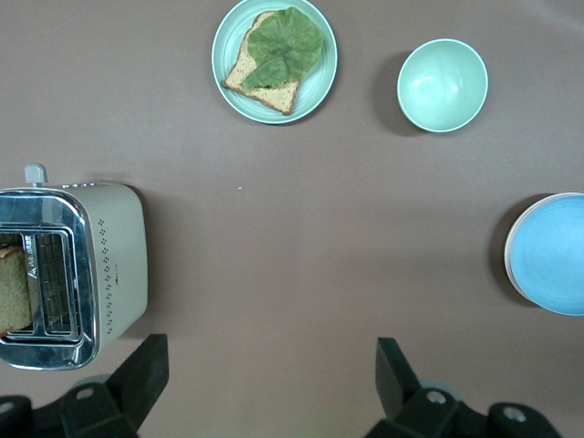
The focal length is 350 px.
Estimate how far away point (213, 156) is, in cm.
60.4
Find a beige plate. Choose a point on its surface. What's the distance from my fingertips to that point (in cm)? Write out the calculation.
Where the fingertips would meet: pixel (272, 356), depth ≈ 16.4 cm
Beige plate: pixel (507, 260), depth ≈ 59.0 cm
Ahead = object depth - fingertip depth = 59.0 - 16.4 = 42.6 cm
Right of the fingertips ≈ 36.8 cm
Down from the fingertips ≈ 0.1 cm
Straight-line distance = √(ahead² + right² + down²) = √(42.6² + 36.8² + 0.1²) = 56.3 cm
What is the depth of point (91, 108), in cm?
59.7
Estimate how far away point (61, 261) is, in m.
0.483
